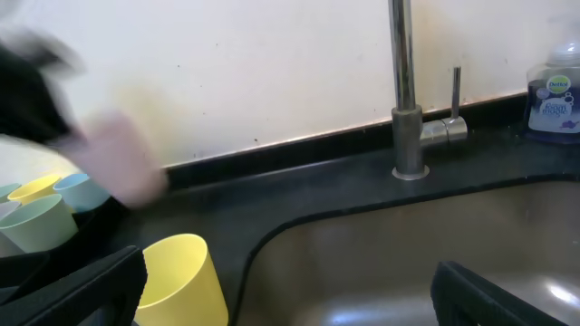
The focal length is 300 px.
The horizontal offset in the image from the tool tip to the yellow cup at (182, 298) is 78 mm to the left.
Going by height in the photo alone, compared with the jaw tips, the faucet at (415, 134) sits higher.
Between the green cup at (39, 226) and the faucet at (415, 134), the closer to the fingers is the faucet.
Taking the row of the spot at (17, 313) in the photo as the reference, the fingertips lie above it.
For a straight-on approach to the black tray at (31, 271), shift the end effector 337 mm to the left and 225 mm down.
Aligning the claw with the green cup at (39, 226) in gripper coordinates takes 329 mm to the left and 175 mm down.
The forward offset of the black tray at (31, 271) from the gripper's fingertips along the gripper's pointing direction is 195 mm.
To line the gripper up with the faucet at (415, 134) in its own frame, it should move 155 mm to the right and 67 mm down.
